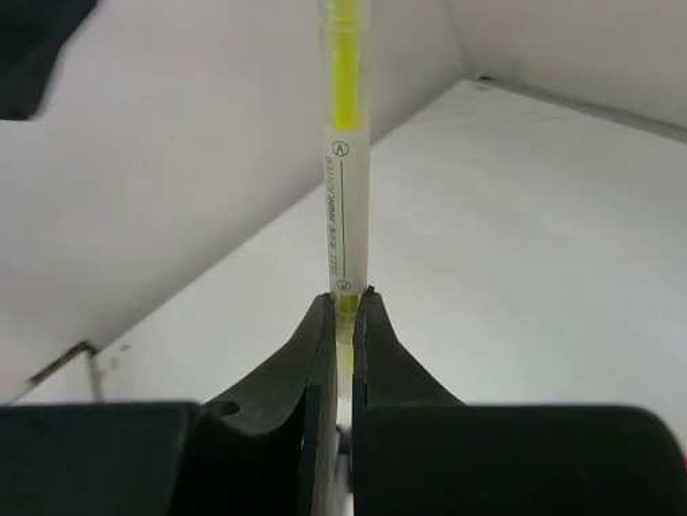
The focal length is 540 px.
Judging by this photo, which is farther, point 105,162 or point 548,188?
point 105,162

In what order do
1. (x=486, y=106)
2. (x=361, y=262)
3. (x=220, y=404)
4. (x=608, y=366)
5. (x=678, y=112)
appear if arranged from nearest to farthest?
(x=220, y=404) → (x=361, y=262) → (x=608, y=366) → (x=678, y=112) → (x=486, y=106)

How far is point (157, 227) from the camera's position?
2.517ft

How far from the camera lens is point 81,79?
64.5 centimetres

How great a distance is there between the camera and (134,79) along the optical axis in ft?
2.203

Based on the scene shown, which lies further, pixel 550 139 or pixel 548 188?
pixel 550 139

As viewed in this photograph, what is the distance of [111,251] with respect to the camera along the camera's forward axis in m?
0.753

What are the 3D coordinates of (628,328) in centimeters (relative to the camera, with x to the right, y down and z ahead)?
(24.3, 6.0, 44.3)

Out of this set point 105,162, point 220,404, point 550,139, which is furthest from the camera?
point 105,162

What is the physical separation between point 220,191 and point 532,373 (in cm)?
51.5

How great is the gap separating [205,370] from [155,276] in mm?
217

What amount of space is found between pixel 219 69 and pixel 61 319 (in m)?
0.410

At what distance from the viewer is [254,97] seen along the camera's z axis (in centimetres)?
74.8

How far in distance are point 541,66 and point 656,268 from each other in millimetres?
369

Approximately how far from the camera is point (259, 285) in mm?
712

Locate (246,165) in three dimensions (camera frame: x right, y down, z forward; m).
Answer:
(-0.142, -0.136, 0.787)

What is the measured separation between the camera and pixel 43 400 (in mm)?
742

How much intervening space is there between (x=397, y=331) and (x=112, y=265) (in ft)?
1.432

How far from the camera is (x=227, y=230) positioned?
32.18 inches

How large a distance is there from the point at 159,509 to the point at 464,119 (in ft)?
2.586

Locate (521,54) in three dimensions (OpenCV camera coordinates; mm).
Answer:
(254, -290, 736)

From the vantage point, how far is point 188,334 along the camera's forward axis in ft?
2.329

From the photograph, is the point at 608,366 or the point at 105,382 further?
the point at 105,382
